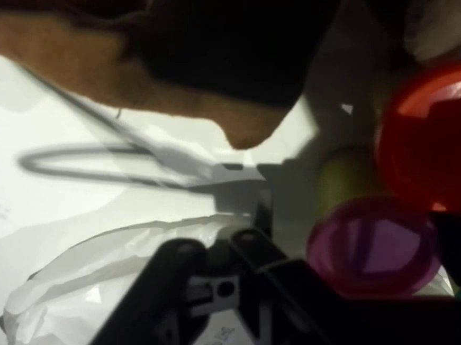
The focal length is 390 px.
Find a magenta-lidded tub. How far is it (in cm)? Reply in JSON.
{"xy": [374, 249], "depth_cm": 13.4}
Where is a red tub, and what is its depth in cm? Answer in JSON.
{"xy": [459, 139], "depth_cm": 11.5}
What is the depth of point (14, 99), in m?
0.178
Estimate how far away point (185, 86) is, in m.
0.120
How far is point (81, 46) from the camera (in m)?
0.114
